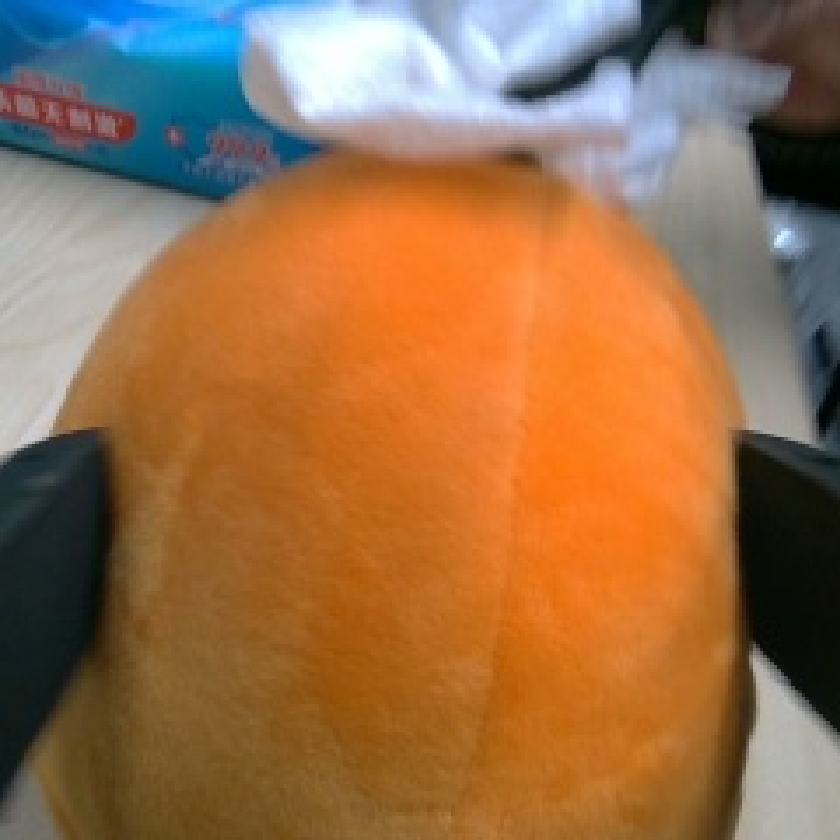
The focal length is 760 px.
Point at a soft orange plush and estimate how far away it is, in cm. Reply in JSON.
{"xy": [404, 386], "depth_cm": 7.2}
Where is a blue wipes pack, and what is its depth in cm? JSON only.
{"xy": [92, 82], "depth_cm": 25.3}
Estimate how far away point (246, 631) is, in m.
0.070
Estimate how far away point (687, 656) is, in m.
0.072
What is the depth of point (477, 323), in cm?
7.5
